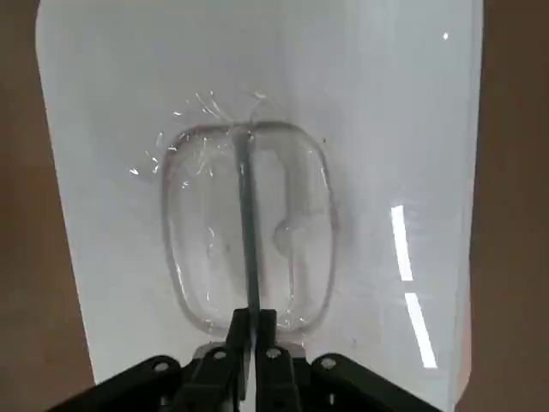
Distance of the point at 449,89 relative to the thin loop handle at 248,228?
12.7 cm
Distance of the point at 288,293 relative to the point at 83,224?
13.6 cm
Distance of the point at 279,384 relative to the point at 54,73?
21.3 cm
Distance of the point at 332,362 relative to the point at 316,301?
9.3 cm
checking depth order, the point at 332,362 or the point at 316,301 nearer the camera?
the point at 332,362
Which of these is closer to the viewer: the point at 279,384 or the point at 83,224?
the point at 279,384
What distance separates the thin loop handle at 248,228 from the camera?
18.9 cm
Tell me: the point at 288,293 or the point at 449,89, which is nearer the camera?
the point at 449,89
